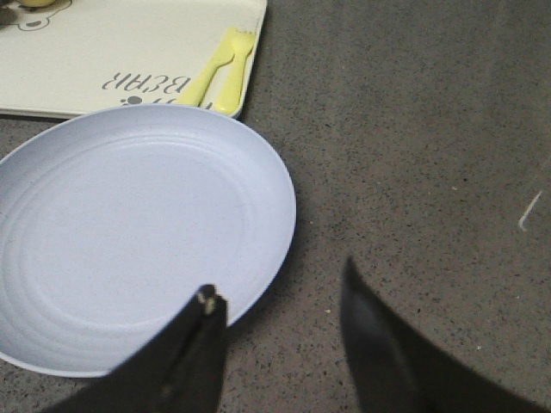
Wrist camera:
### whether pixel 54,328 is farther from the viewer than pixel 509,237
No

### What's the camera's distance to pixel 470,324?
26.7 cm

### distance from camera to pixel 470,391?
6.5 cm

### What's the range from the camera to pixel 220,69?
44.1 cm

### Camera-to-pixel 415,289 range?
28.3 cm

